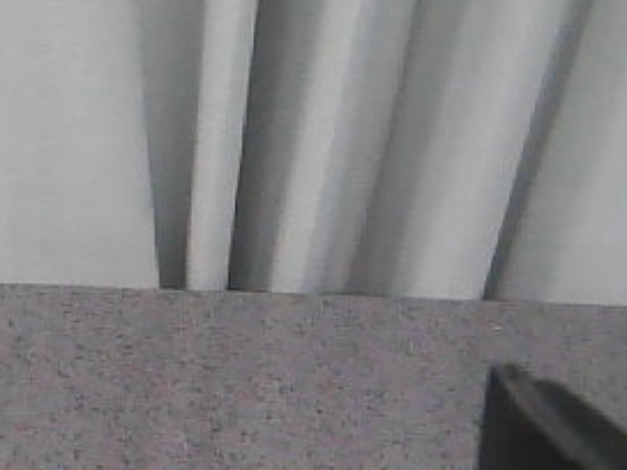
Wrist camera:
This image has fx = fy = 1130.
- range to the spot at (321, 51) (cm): 65.4
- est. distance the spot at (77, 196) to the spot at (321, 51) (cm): 16.6
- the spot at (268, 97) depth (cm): 67.9
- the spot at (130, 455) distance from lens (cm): 56.8
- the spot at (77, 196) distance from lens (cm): 65.0
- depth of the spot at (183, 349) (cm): 64.8
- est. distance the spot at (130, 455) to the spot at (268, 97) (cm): 23.2
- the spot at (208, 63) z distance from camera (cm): 63.1
